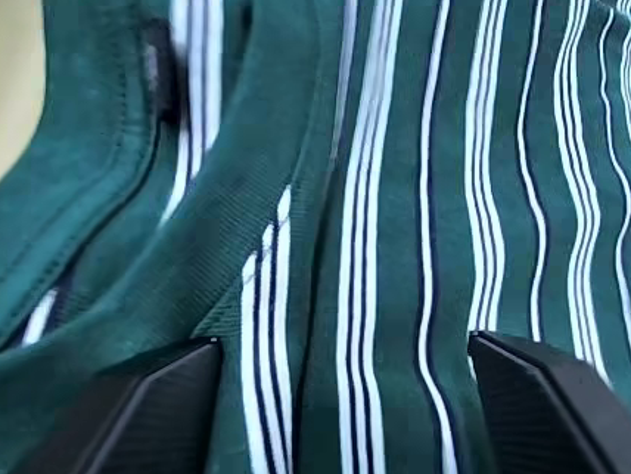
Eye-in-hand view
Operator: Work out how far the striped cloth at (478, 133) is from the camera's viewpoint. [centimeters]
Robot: It's 14.4 centimeters away.
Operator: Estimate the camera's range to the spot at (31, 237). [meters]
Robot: It's about 0.093 meters away.
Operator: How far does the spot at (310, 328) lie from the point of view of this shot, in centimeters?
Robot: Around 10.1 centimeters.
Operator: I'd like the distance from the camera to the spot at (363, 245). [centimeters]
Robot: I'd say 11.5 centimeters.
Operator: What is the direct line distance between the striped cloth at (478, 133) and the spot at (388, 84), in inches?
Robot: It's about 1.3 inches.
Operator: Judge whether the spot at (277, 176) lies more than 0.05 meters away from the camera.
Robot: yep
